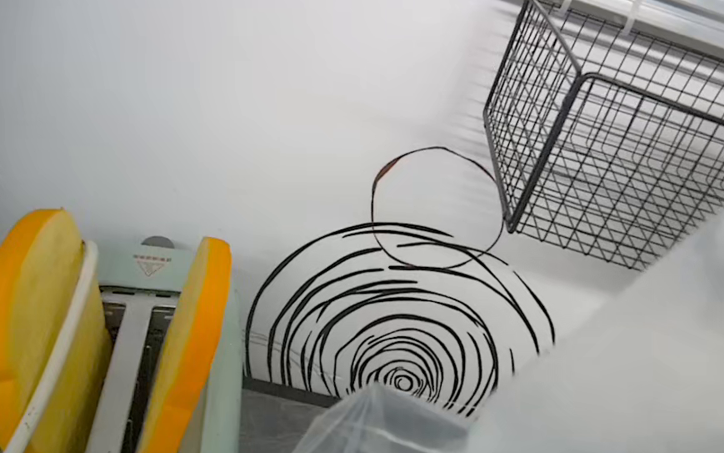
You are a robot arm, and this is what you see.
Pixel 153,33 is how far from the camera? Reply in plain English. Its depth is about 43.3 cm.
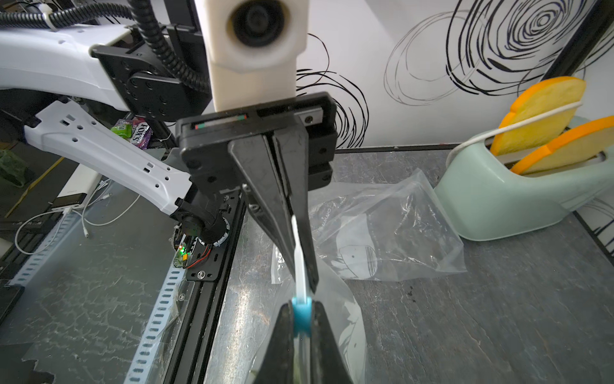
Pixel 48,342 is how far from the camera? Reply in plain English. Its depth is about 39.9 cm.
